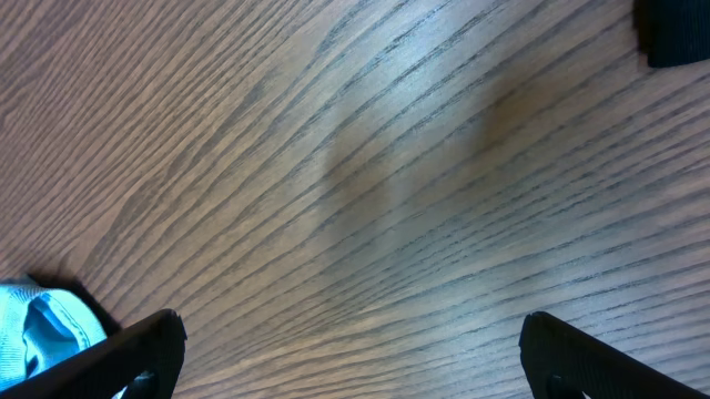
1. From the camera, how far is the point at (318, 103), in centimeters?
15.6 cm
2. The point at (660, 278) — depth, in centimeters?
14.0 cm
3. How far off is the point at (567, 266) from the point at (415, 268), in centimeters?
6.3 cm
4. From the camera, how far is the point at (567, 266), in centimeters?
14.9 cm
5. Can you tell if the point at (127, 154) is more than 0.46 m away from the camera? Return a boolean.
false
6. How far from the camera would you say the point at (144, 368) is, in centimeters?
7.8 cm
